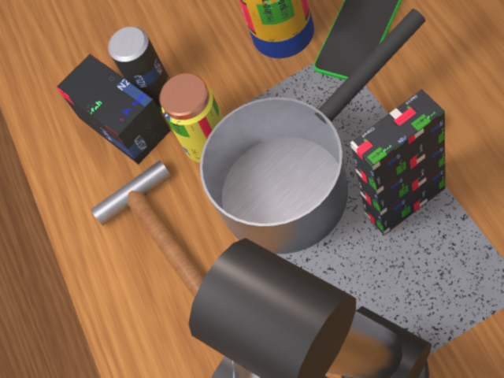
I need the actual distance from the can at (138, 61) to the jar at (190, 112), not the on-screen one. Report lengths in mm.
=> 111 mm
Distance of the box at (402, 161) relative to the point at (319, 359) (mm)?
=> 435 mm
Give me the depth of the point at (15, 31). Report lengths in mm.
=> 1320 mm
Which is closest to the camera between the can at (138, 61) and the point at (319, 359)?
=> the point at (319, 359)
